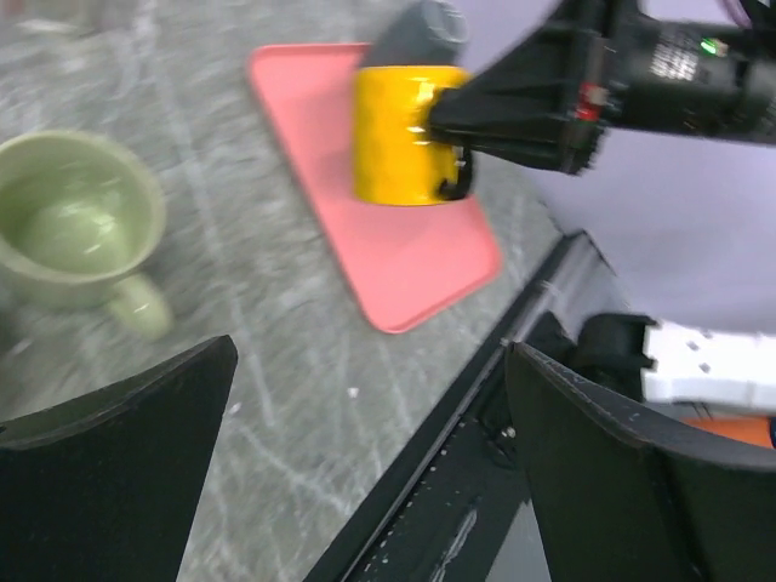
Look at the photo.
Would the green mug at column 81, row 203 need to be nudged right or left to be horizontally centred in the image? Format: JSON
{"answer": "right"}
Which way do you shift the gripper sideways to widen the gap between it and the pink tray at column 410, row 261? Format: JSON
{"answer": "left"}
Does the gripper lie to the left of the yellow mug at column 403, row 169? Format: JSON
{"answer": true}
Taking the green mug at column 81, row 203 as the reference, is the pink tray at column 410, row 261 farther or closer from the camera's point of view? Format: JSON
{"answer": "farther"}
